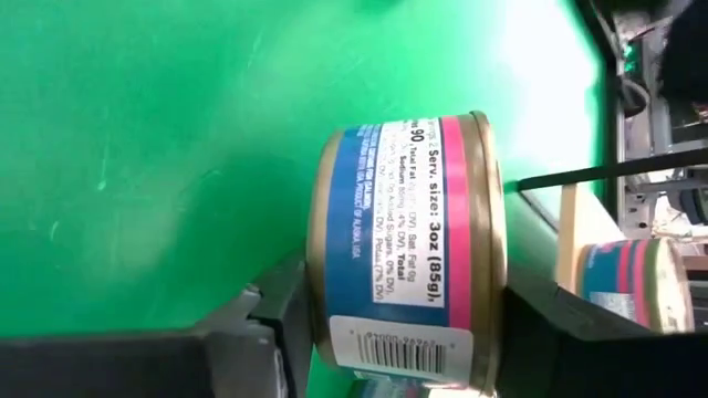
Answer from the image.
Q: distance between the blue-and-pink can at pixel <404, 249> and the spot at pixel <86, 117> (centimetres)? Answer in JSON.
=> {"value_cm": 10.6}
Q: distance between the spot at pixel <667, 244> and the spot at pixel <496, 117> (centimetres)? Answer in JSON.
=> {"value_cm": 14.2}
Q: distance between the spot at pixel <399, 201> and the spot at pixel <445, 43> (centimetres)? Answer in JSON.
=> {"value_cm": 20.6}
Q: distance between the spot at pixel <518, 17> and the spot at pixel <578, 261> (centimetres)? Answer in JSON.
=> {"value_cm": 23.9}
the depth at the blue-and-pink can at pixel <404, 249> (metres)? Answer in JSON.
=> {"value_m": 0.082}
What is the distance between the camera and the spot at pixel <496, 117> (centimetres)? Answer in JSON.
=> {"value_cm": 28.7}
